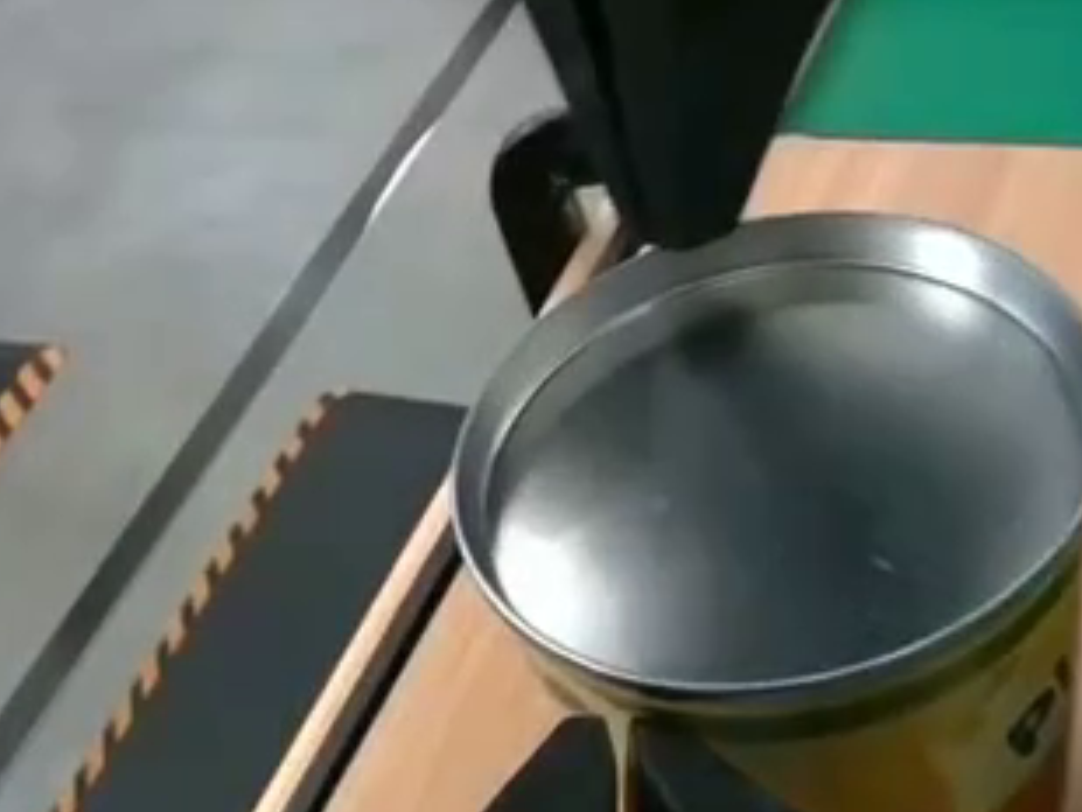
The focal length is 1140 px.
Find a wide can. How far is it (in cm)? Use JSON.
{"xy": [789, 435], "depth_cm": 11.2}
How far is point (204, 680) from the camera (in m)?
1.433
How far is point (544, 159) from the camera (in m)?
0.343
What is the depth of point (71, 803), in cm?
139.8
